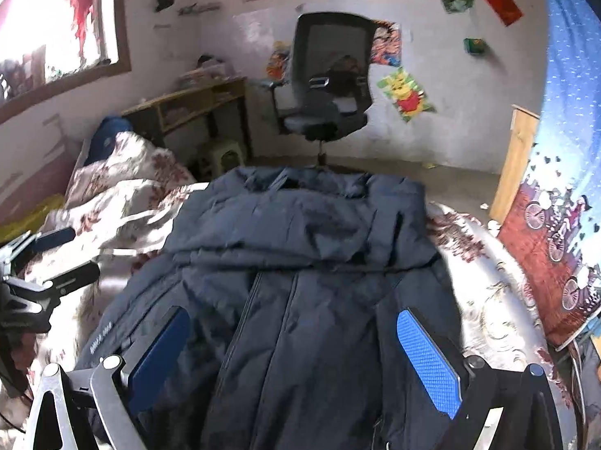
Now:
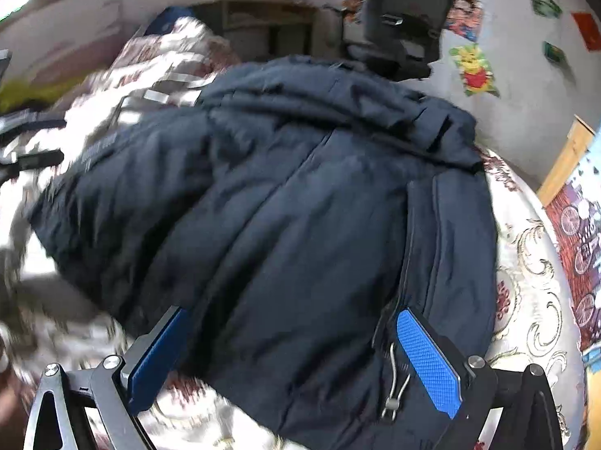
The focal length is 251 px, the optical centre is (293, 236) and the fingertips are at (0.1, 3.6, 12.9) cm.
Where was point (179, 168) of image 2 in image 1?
[187, 361]
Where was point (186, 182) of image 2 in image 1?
[199, 373]
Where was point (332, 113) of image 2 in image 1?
[294, 260]
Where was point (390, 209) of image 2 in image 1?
[365, 347]
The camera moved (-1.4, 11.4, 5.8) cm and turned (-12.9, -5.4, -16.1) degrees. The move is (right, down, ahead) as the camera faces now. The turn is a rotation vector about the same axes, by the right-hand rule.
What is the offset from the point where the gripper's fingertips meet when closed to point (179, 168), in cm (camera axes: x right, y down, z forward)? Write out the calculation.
Match in image 1: (187, 361)
Lens distortion: too large to triangulate
Estimated depth ≈ 21.7 cm
Right of the camera ≈ -10.9 cm
Down from the camera ≈ -6.5 cm
Offset = (right, down, depth) − fingertips = (-10.9, -6.5, 21.7) − (0.1, 3.6, 12.9) = (-11.0, -10.1, 8.8) cm
Would closing now pinch that exact spot? no
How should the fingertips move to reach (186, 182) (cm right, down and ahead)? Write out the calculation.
Match in image 1: (199, 373)
Lens distortion: too large to triangulate
Estimated depth ≈ 21.3 cm
Right of the camera ≈ -9.9 cm
Down from the camera ≈ -5.0 cm
Offset = (right, down, depth) − fingertips = (-9.9, -5.0, 21.3) − (0.1, 3.6, 12.9) = (-10.0, -8.6, 8.4) cm
Would closing now pinch that exact spot? no
